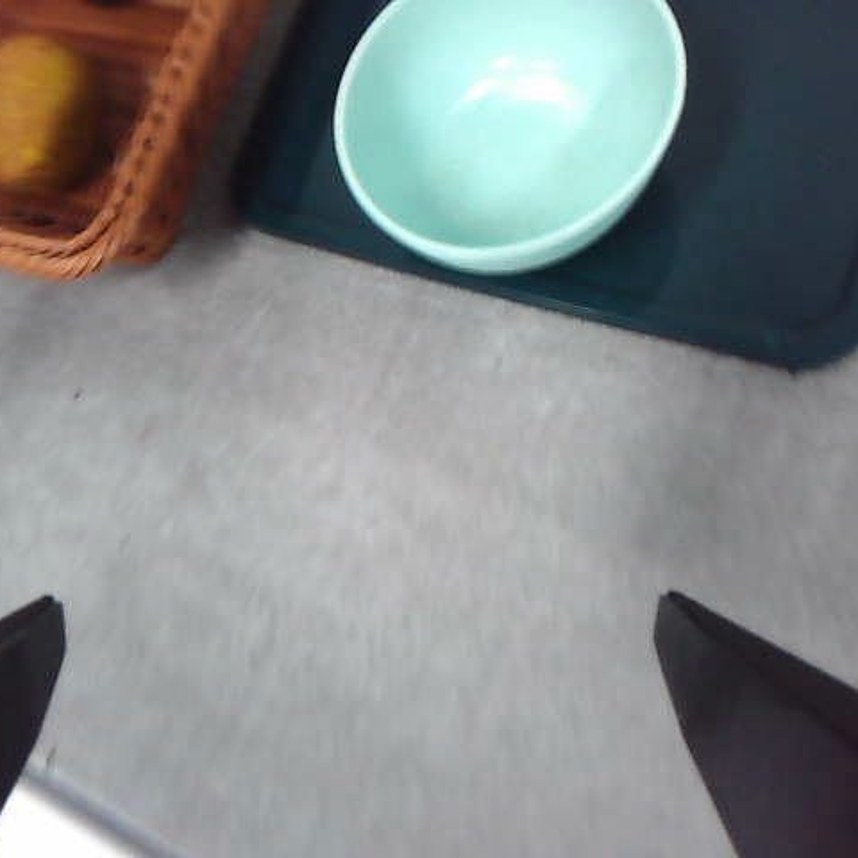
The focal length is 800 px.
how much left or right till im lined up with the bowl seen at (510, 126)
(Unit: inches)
2.4 in to the right

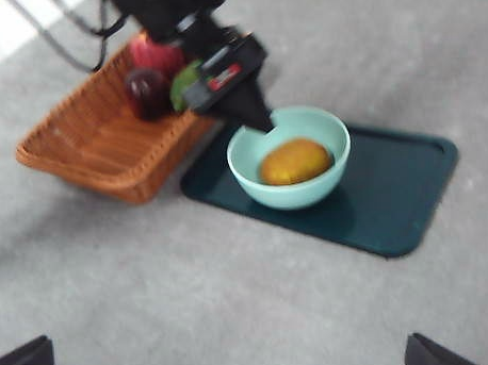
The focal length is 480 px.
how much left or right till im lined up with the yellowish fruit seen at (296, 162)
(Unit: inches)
2.6 in to the right

